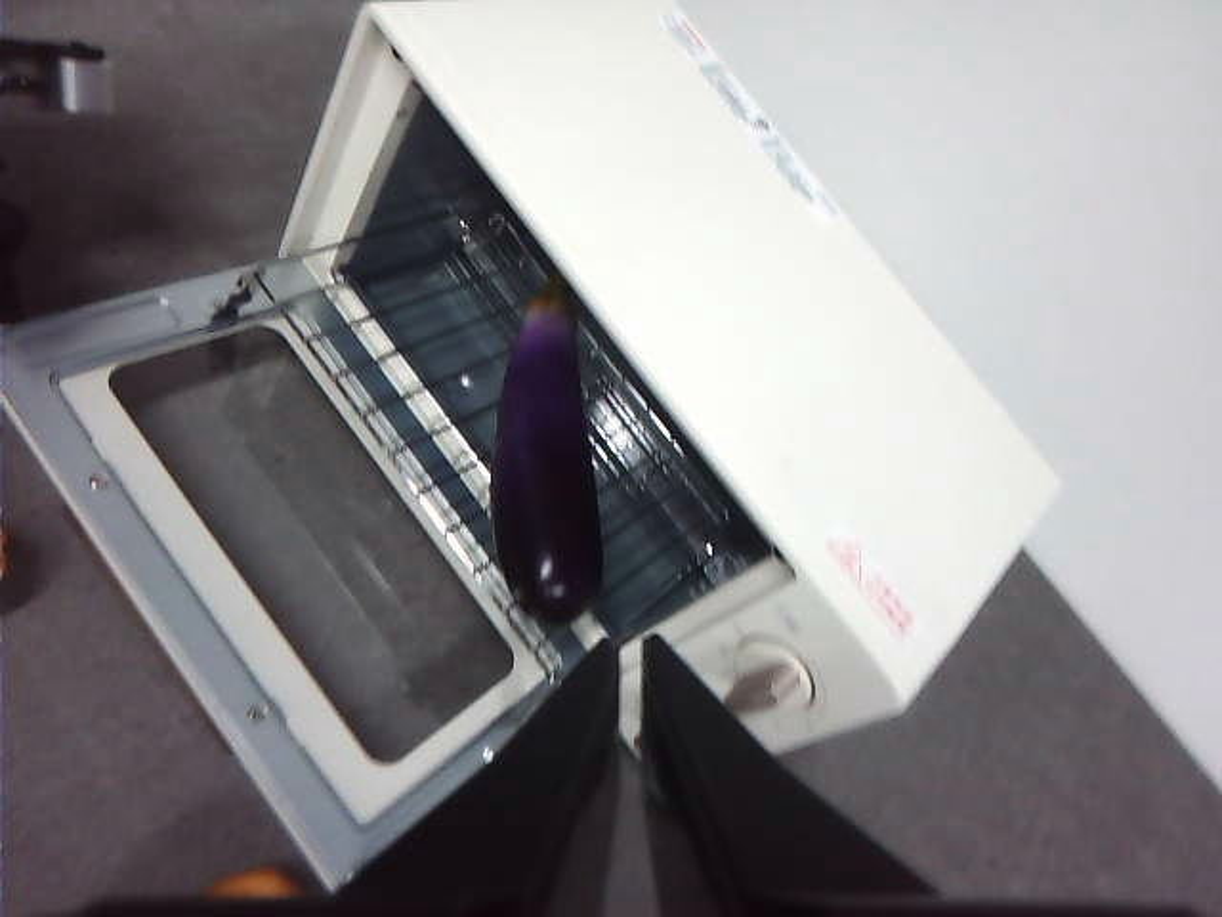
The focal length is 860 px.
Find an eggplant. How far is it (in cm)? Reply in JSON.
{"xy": [543, 463], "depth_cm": 40.2}
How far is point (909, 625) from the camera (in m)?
0.34
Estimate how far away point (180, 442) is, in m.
0.44
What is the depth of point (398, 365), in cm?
46.8
